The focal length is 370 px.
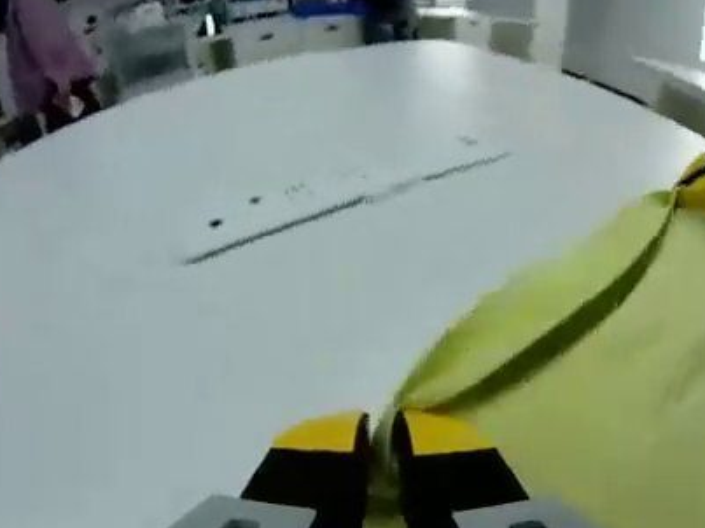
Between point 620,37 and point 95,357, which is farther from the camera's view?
point 620,37

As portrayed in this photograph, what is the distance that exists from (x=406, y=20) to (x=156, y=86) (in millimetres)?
1477

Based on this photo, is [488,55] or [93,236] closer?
[93,236]

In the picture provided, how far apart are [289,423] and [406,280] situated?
9.5 cm

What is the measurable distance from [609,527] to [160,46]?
214.4cm

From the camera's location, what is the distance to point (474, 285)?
0.611ft

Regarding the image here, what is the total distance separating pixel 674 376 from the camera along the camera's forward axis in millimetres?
115

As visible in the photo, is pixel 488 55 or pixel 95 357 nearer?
pixel 95 357

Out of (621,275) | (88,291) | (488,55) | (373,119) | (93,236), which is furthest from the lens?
(488,55)

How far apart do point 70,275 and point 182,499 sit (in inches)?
7.25

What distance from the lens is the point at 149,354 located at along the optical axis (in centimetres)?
16.0

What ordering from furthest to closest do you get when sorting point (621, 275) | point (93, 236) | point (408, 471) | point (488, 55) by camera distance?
point (488, 55) → point (93, 236) → point (621, 275) → point (408, 471)

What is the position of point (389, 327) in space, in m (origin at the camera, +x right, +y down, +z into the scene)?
(0.017, 0.029, 0.170)

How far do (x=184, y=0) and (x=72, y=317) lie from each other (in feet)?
20.115

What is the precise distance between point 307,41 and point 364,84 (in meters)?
1.776

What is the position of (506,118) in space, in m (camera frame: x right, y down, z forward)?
(0.174, -0.167, 0.374)

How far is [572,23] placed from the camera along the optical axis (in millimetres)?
3481

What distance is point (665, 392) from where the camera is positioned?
112 mm

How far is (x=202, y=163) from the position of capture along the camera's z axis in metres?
0.315

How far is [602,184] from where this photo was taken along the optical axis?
0.861 feet

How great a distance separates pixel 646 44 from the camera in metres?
2.781

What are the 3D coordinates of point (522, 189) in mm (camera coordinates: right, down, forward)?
(128, -56, 257)

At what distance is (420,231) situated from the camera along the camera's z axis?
223 millimetres
